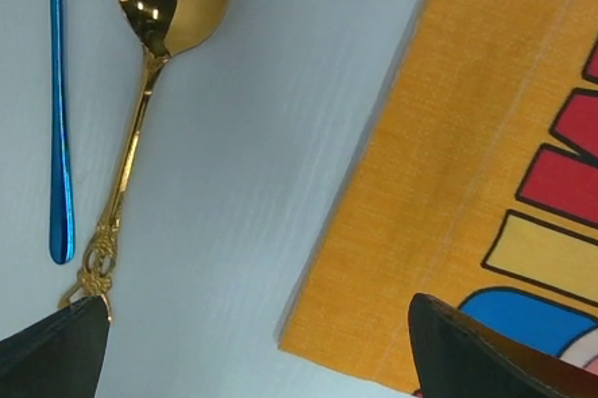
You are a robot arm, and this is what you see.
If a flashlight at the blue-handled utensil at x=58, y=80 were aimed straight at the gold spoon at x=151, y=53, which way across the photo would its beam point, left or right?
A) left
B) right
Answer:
B)
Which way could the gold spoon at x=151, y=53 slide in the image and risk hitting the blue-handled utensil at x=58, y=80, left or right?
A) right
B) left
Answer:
B)
